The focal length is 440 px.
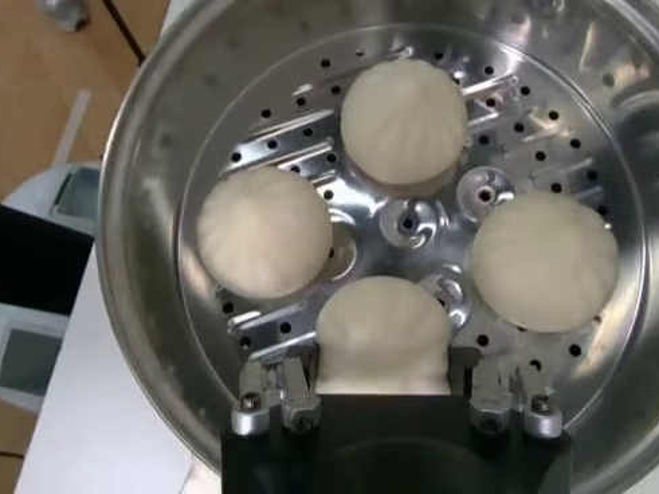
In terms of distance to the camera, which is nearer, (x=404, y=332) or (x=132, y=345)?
(x=132, y=345)

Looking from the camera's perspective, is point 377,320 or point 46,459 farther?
point 46,459

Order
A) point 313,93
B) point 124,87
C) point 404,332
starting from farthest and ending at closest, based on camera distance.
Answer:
point 124,87
point 313,93
point 404,332

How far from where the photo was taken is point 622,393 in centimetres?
20.2

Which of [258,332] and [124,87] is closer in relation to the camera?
[258,332]

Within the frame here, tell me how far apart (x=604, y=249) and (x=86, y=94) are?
1564 millimetres

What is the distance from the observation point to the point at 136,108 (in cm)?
23.1

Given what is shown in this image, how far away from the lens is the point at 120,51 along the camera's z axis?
1436 millimetres

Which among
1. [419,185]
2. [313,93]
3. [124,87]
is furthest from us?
[124,87]

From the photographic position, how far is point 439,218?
270 millimetres

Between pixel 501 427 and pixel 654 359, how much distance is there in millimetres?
112

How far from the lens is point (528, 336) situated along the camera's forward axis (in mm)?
245

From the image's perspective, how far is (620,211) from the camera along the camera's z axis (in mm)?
236

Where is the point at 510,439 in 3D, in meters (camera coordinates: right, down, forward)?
(0.058, 0.062, 0.137)

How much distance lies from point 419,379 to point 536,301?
2.83 inches

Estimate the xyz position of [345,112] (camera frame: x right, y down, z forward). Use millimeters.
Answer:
(10, -80, 261)

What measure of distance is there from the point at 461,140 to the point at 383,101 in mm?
53

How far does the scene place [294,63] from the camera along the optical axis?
30.3 centimetres

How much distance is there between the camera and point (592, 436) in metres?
0.193

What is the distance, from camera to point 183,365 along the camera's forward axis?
8.99 inches

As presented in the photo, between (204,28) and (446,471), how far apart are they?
0.238m

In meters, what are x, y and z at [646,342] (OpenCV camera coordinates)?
(0.156, 0.047, 0.204)

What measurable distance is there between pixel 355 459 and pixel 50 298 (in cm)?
91.0
